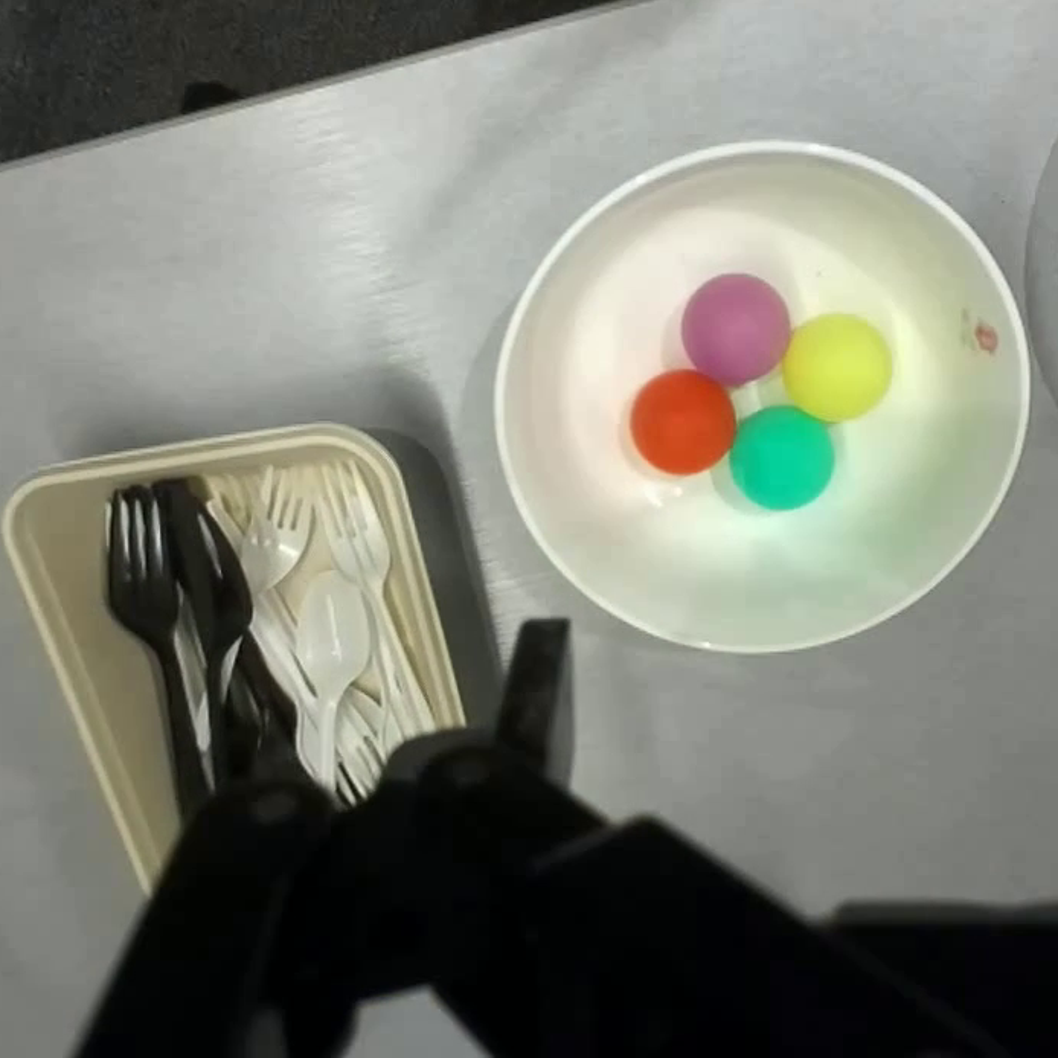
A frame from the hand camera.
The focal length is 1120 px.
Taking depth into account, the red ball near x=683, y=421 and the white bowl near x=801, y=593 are 8.1 cm apart.
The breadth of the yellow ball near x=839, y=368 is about 4.0 cm.
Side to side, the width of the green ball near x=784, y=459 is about 4.1 cm.
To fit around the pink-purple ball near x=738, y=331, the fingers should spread 4.0 cm.
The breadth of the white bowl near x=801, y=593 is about 18.1 cm.
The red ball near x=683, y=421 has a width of 4.1 cm.
